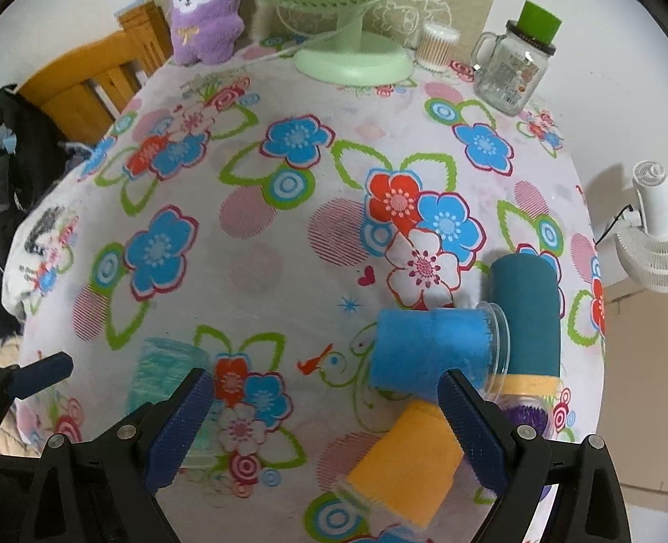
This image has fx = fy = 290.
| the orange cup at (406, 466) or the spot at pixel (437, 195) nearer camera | the orange cup at (406, 466) |
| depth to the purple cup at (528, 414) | 6.4in |
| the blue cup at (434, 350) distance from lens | 6.0in |
